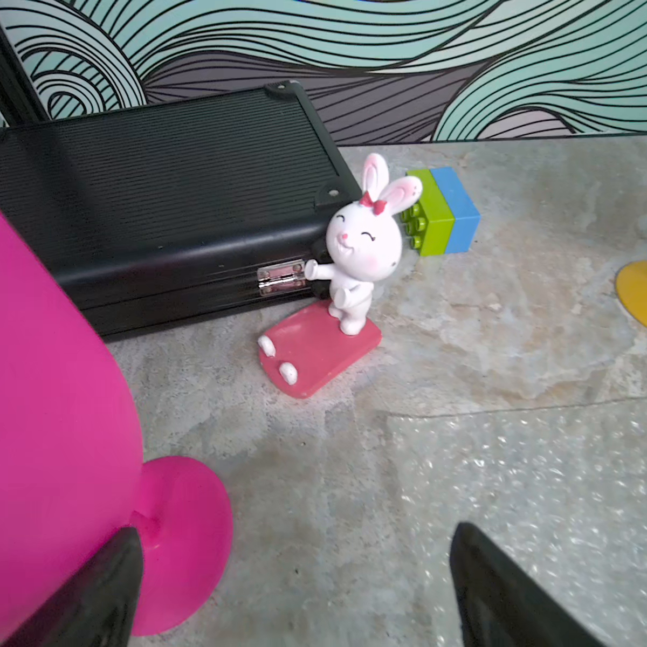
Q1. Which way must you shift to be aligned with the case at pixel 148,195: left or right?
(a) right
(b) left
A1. (b)

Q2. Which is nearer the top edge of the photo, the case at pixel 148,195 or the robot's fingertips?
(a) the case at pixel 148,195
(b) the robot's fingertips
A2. (a)

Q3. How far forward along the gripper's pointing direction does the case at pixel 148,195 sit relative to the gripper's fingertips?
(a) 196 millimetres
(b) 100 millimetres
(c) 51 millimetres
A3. (a)

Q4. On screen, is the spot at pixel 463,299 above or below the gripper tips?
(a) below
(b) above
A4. (b)

